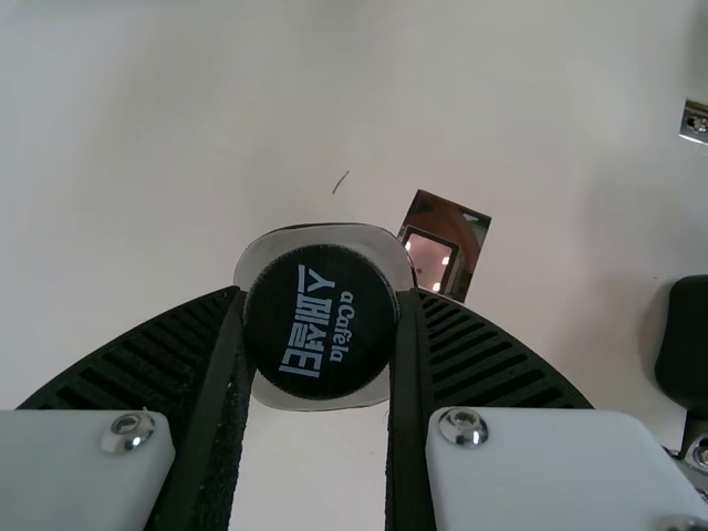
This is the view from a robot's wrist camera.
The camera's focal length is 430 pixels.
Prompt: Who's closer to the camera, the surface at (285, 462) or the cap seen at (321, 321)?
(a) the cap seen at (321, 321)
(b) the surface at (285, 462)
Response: a

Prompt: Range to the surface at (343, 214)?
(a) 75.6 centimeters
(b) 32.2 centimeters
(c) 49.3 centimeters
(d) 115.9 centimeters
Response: b

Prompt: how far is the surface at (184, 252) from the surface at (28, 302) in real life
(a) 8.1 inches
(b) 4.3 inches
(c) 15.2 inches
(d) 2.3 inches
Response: b

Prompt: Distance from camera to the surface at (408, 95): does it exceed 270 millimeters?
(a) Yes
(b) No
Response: a

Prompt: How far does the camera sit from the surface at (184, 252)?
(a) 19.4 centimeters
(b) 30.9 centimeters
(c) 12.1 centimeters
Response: b

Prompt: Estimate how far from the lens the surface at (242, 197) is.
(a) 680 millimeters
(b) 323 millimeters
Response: b

